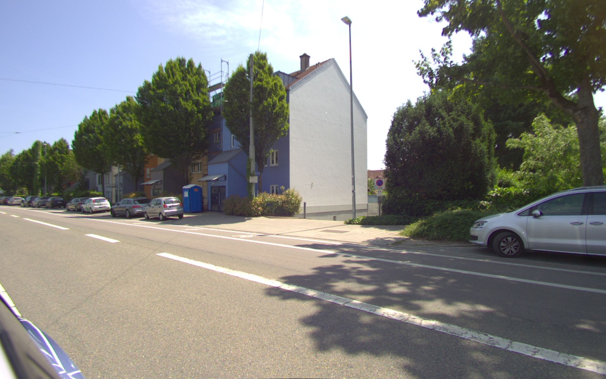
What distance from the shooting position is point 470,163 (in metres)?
14.0

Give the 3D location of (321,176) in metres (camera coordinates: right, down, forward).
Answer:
(1.96, -0.95, 26.65)

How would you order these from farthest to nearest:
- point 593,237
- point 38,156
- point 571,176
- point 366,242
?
point 38,156 > point 571,176 > point 366,242 > point 593,237

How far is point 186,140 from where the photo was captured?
1045 inches

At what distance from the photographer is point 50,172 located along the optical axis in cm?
5298

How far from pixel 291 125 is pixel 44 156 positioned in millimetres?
61687

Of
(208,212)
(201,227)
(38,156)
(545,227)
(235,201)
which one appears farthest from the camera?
(38,156)

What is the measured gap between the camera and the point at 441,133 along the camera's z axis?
14771mm

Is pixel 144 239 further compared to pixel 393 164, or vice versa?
pixel 393 164

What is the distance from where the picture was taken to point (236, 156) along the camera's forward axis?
2537 cm

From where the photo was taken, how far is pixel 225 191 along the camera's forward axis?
27437 mm

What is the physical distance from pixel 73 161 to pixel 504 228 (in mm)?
54818

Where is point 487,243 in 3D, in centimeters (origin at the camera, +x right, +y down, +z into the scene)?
(483, 136, 803)

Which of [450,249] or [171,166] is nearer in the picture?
[450,249]

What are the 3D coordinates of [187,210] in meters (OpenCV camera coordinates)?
(-8.89, 1.72, 25.38)

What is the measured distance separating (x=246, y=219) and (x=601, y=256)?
1679 cm

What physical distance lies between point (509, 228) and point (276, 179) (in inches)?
722

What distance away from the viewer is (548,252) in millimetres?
7570

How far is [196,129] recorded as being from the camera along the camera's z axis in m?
26.9

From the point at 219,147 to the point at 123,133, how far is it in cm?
1246

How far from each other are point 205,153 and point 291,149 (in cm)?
1152

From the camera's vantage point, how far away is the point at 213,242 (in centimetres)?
1007

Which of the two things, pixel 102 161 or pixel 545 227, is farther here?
pixel 102 161
